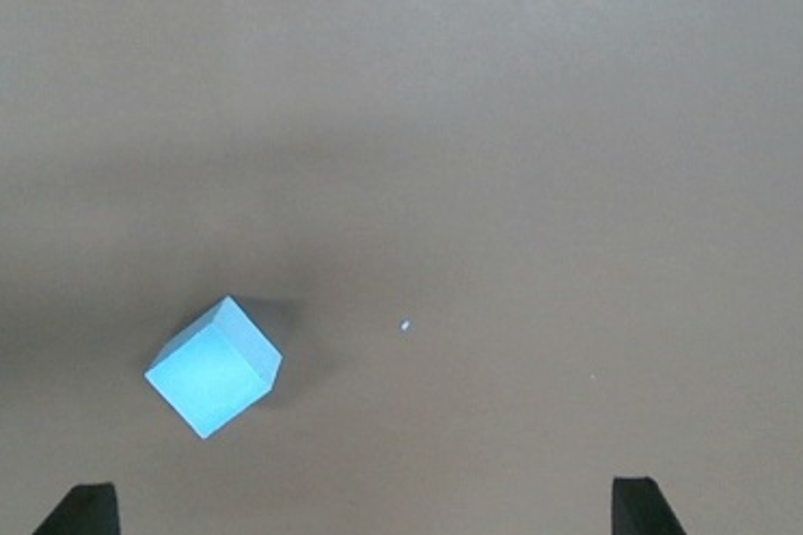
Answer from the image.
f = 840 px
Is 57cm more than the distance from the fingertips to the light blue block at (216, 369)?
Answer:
yes
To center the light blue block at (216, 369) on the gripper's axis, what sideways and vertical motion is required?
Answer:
12.1cm left, 10.3cm down
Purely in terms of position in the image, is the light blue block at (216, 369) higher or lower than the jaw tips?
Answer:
higher
